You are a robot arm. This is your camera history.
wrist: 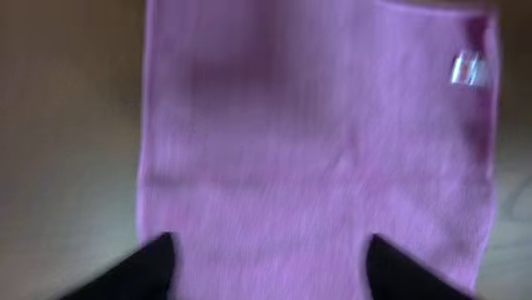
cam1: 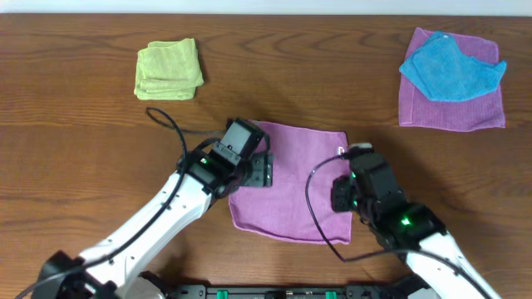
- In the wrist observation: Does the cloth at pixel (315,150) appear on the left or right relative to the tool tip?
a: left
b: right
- b: right
